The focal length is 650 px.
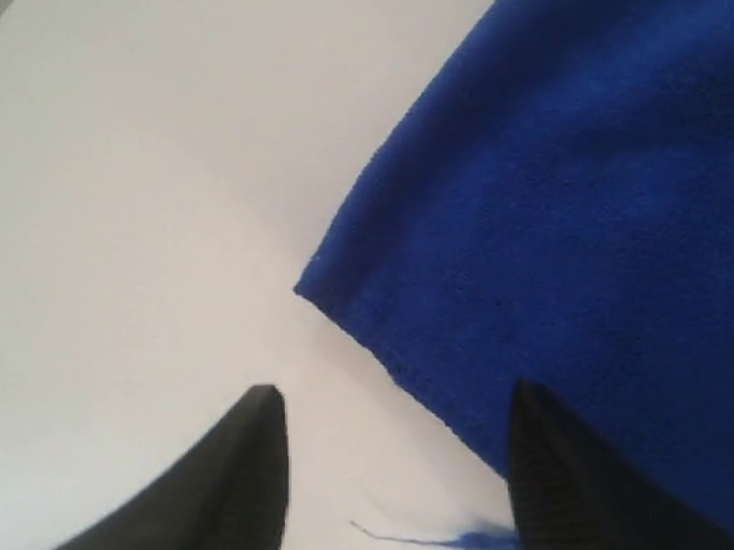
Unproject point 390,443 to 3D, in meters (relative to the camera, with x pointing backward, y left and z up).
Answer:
(-0.202, -0.007, -0.052)

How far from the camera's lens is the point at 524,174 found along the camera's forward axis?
194mm

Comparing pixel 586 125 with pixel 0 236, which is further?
pixel 0 236

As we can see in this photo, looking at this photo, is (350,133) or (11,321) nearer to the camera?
(350,133)

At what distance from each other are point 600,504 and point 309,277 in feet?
0.499

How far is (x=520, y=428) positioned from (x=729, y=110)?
0.120m

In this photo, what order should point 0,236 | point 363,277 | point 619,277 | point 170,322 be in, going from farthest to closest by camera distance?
point 0,236, point 170,322, point 363,277, point 619,277

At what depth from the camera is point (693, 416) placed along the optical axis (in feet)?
0.528

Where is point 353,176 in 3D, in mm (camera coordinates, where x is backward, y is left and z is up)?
(-232, 5, 35)

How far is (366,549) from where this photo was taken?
0.197 meters

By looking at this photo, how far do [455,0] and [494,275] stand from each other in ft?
0.352

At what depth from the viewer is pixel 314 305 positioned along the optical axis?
0.739ft

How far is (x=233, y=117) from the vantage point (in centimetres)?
26.3

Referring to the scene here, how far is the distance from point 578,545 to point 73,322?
23.8 cm

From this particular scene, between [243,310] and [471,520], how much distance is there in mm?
106

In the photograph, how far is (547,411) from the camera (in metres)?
0.103

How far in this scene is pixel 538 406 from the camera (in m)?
0.105

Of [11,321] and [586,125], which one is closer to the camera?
[586,125]

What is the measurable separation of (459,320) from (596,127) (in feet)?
0.227

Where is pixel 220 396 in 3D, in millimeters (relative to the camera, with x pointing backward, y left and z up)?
(-232, 51, -43)

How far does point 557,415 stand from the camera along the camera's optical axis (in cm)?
10.2

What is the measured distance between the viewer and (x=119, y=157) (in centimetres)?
28.5

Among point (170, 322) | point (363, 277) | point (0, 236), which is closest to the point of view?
point (363, 277)
